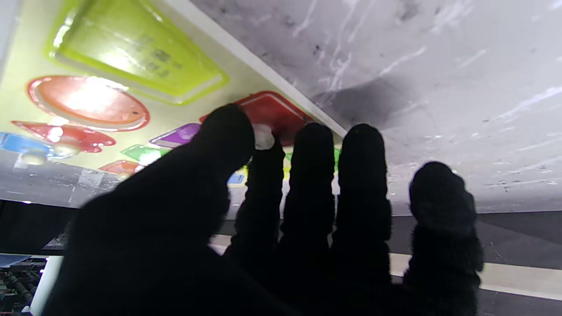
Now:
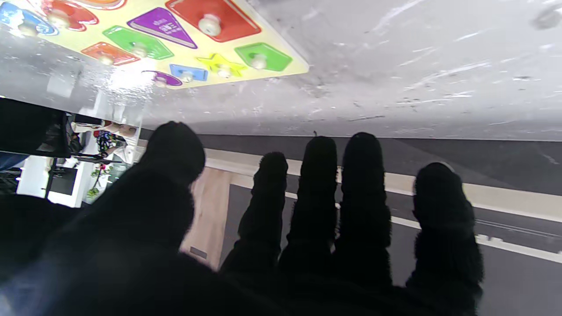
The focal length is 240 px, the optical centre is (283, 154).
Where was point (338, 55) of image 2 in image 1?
[426, 148]
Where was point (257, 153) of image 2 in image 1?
hidden
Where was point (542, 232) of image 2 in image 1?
out of view
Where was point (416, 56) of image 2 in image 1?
[548, 140]
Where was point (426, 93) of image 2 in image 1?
[534, 174]
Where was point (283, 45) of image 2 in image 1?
hidden
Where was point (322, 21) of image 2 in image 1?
[420, 115]
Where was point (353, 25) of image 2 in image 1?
[467, 115]
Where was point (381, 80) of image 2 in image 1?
[476, 167]
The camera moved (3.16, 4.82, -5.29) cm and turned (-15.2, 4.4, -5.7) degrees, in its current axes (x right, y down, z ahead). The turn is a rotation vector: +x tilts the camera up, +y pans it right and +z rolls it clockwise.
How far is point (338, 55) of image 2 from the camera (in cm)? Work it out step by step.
Same point in image 1: (426, 148)
Lens distortion: small
Without the rotation = (426, 148) rotated by (15.2, -4.4, 5.7) degrees = (409, 98)
Parallax in x = 409 − 338 = 71 px
Pixels from centre = 409 − 283 = 126 px
Depth = (focal length × move right − pixels from centre × move ahead) ÷ parallax = (240 × 3.16 − 126 × (-5.29)) ÷ 71 = (758.4 − (-666.54)) ÷ 71 = 1424.94 ÷ 71 = 20.1 cm
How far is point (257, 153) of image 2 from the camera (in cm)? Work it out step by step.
Same point in image 1: hidden, so can't triangulate
Depth by eye ≈ 67.8 cm
